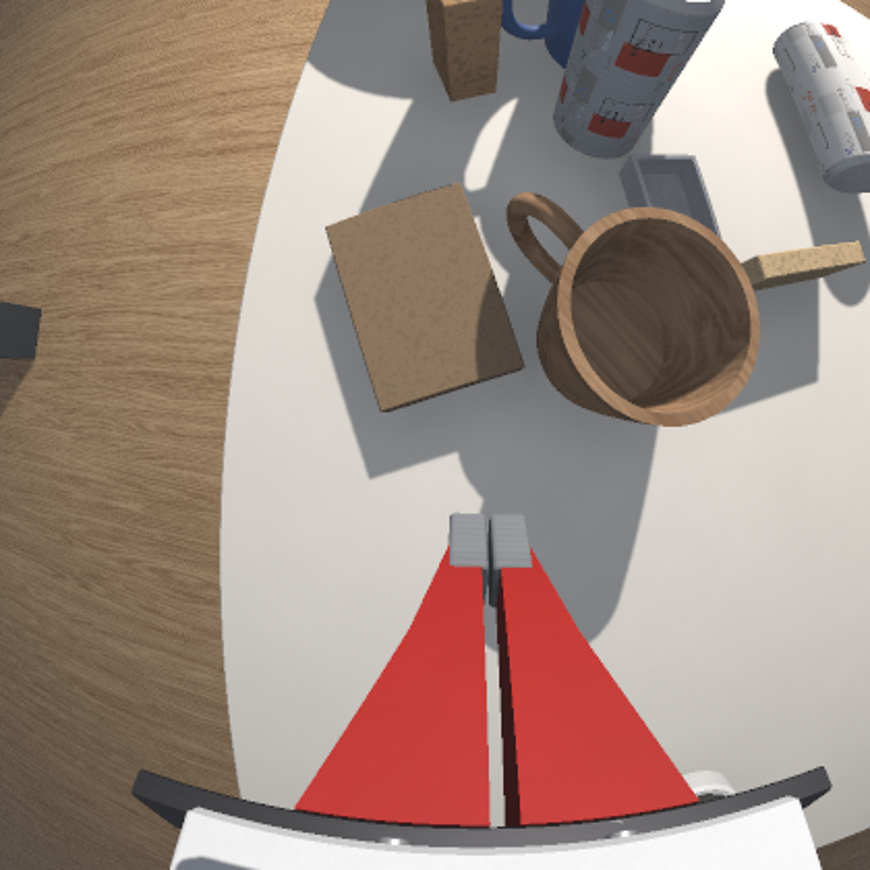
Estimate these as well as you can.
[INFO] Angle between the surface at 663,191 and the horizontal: 0°
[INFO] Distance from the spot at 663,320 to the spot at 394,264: 14.5 centimetres
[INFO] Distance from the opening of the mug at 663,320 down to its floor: 8.1 centimetres
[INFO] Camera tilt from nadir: 5°
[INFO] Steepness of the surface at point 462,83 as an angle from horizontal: 90°
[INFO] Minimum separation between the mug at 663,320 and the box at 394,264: 1.0 centimetres
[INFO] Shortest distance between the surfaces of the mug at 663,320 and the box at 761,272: 4.0 centimetres
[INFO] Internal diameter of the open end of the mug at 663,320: 7.6 centimetres
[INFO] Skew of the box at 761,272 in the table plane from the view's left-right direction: 17°
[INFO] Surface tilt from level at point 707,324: 87°
